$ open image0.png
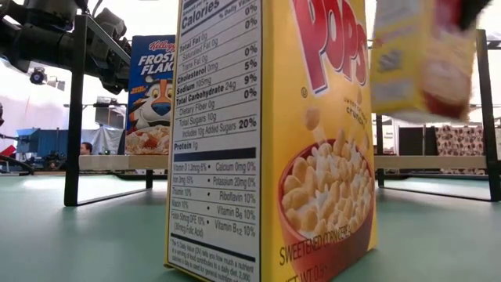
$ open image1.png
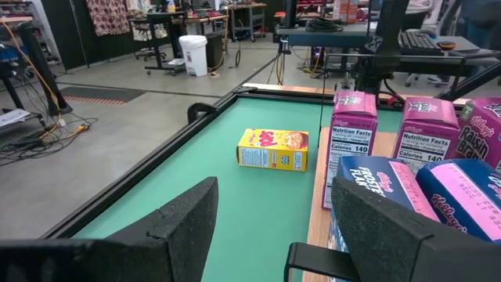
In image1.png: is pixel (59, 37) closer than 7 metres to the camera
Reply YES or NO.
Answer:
YES
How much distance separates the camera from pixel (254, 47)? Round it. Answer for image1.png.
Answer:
approximately 4.3 metres
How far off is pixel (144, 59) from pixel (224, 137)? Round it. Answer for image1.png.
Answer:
approximately 4.2 metres
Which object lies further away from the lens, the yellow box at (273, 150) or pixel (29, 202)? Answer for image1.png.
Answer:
pixel (29, 202)
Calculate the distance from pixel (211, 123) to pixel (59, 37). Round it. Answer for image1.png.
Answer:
approximately 4.0 metres
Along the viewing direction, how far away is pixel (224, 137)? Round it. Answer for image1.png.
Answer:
approximately 0.6 metres
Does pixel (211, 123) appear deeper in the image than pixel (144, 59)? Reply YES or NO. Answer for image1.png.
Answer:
NO
